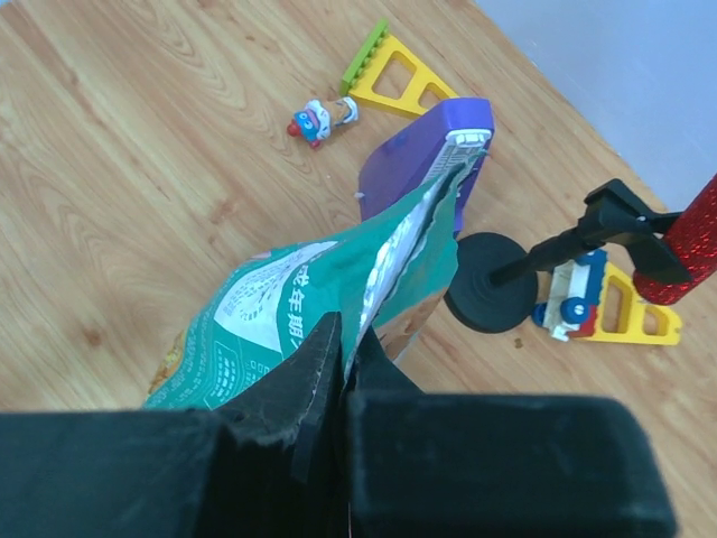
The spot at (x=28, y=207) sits 47 centimetres from the camera.
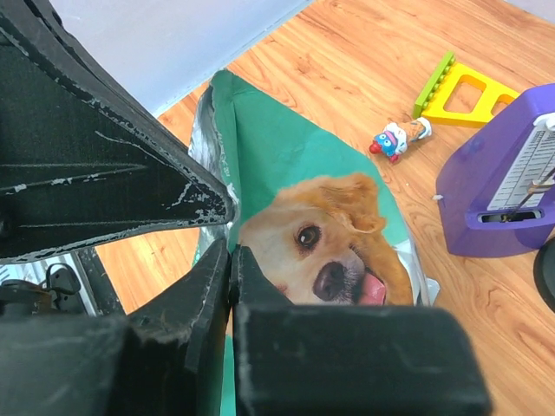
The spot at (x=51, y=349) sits 3 centimetres from the camera.
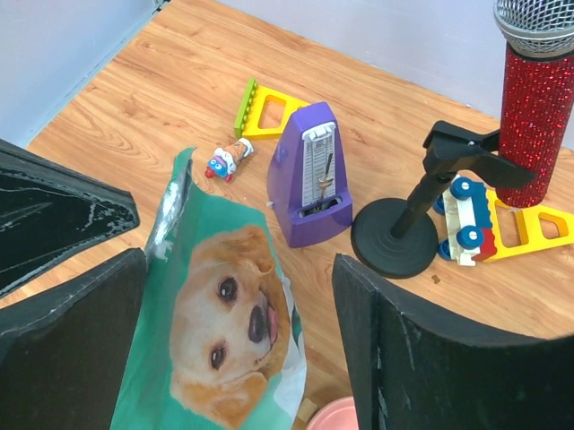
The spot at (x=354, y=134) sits 59 centimetres from the camera.
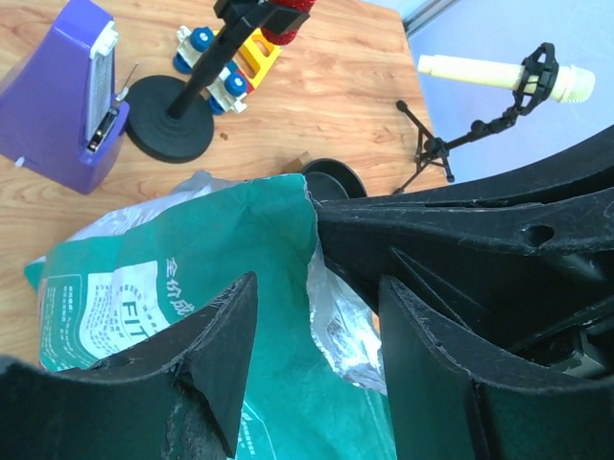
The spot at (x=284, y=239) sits 15 centimetres from the camera.
